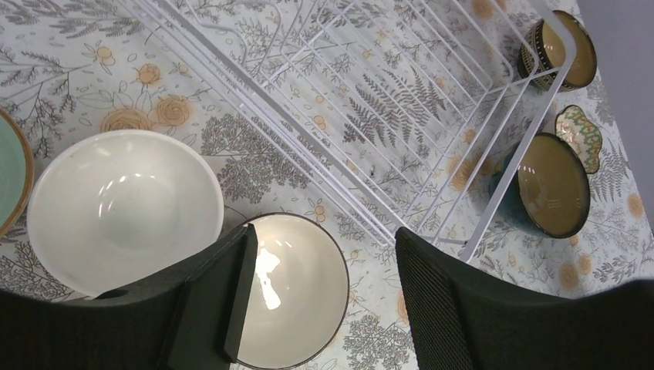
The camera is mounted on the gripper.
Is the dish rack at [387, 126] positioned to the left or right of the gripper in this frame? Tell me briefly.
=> Right for the dish rack.
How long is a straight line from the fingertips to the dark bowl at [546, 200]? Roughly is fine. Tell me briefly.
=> Around 38 centimetres, I'd say.
